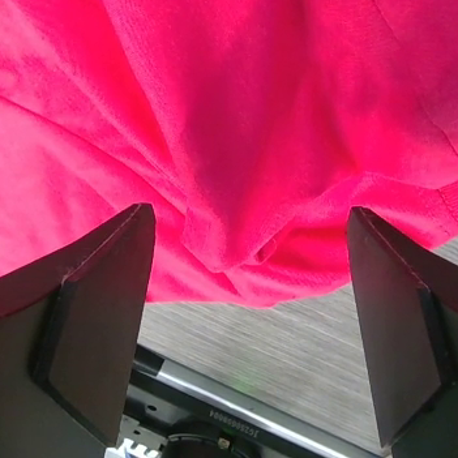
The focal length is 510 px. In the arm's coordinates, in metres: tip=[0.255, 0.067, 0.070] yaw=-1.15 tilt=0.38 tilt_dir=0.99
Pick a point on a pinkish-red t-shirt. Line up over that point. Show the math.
Pinkish-red t-shirt: pixel (253, 38)
Where the gripper would land: (263, 174)
Error right in the picture ≈ -0.005 m
Error up in the picture ≈ 0.042 m
Picture right, in the arm's axes = (cos(yaw), sin(yaw)) = (cos(-1.15), sin(-1.15)) = (0.408, -0.913)
Picture up, in the arm's axes = (-sin(yaw), cos(yaw)) = (0.913, 0.408)
Move = error right * picture right + error up * picture up = -0.005 * (0.408, -0.913) + 0.042 * (0.913, 0.408) = (0.036, 0.022) m
Goal = tip + move = (0.255, 0.067) + (0.036, 0.022) = (0.291, 0.089) m
Distance to move = sqrt(0.036^2 + 0.022^2) = 0.042 m
Lined up to begin with (within 0.02 m)? 0.042 >= 0.02, so no
